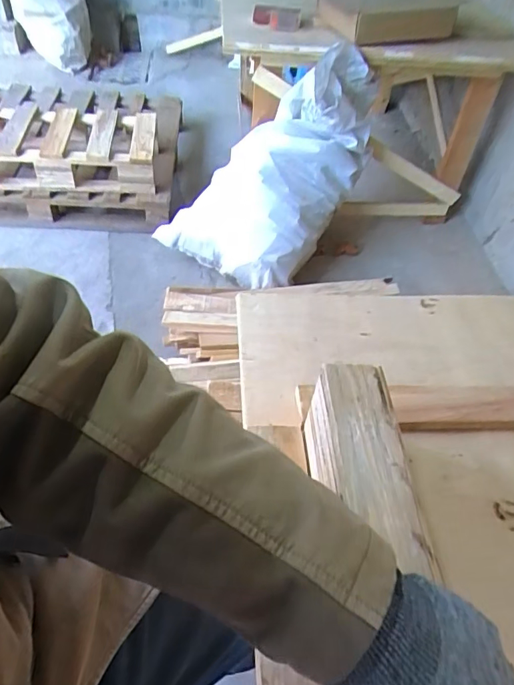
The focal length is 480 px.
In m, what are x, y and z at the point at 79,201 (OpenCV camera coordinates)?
(-0.596, -0.473, 1.595)

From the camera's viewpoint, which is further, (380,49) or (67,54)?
(67,54)

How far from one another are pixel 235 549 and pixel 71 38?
2.699 meters

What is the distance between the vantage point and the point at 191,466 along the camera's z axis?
0.251 meters

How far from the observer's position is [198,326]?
1.170 meters

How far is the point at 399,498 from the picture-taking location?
1.178 feet

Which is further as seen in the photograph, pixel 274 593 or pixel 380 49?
pixel 380 49

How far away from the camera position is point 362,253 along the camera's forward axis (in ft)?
6.180

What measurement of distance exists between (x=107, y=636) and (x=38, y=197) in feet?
5.083

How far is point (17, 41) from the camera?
7.630ft

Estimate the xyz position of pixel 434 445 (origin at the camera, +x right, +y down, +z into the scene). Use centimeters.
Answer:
(19.6, 11.4, 52.7)

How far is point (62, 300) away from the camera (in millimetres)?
278

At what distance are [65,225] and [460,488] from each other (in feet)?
5.189

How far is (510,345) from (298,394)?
318 mm

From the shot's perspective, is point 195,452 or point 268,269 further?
point 268,269

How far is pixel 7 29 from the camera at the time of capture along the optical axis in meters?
2.286

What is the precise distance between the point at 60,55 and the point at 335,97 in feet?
5.162

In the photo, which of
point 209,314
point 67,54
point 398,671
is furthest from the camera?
point 67,54

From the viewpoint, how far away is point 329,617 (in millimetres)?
229

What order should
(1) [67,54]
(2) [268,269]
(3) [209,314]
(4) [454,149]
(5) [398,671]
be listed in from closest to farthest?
1. (5) [398,671]
2. (3) [209,314]
3. (2) [268,269]
4. (4) [454,149]
5. (1) [67,54]

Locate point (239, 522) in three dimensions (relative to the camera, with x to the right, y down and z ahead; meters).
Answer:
(-0.009, 0.092, 0.244)

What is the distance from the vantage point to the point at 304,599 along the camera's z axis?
0.234 m

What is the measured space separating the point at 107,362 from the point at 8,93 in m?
2.213
